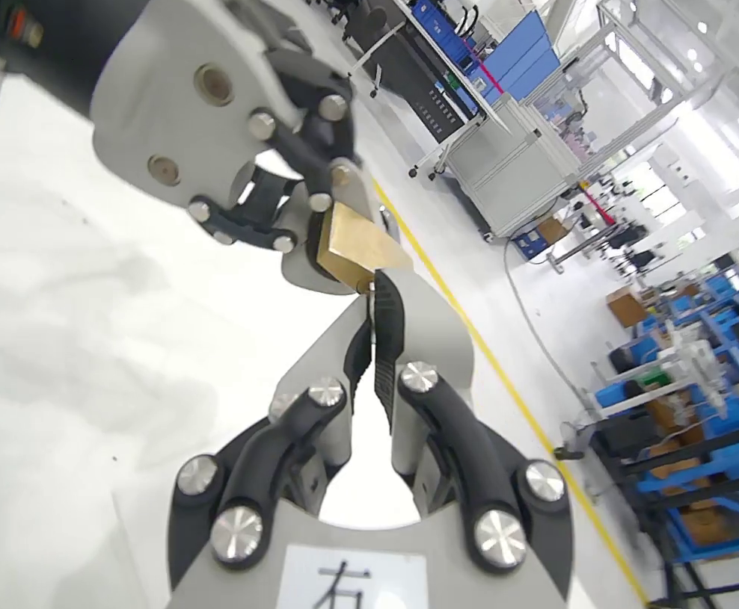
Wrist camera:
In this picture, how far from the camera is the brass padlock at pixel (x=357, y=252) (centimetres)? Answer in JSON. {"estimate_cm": 14}
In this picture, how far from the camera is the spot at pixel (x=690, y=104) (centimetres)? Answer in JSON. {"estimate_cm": 281}
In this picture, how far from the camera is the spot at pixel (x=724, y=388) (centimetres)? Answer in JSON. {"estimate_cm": 239}
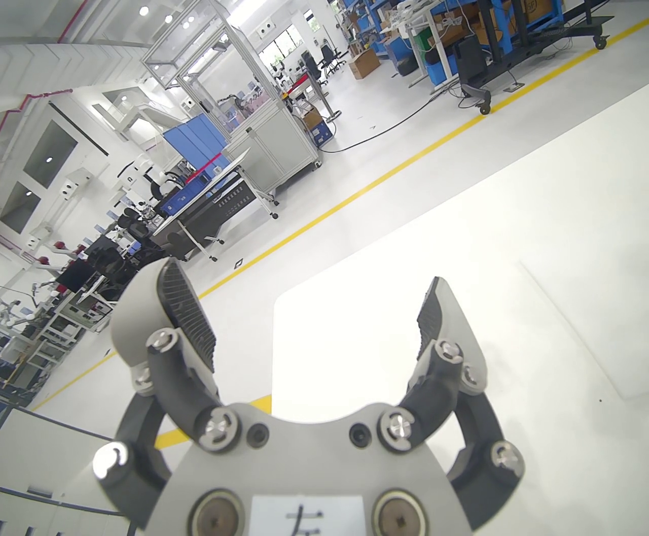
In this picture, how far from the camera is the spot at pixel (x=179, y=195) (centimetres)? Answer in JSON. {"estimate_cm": 281}
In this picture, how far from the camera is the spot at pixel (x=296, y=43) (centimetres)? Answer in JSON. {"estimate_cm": 586}
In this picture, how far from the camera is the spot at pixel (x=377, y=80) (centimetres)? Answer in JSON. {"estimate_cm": 417}
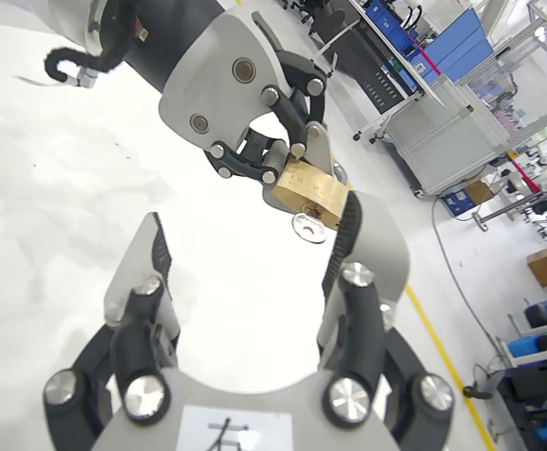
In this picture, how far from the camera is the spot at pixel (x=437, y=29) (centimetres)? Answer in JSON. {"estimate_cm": 601}
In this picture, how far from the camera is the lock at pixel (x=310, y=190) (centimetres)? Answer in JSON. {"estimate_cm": 17}
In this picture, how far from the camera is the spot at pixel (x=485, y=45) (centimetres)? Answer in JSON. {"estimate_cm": 599}
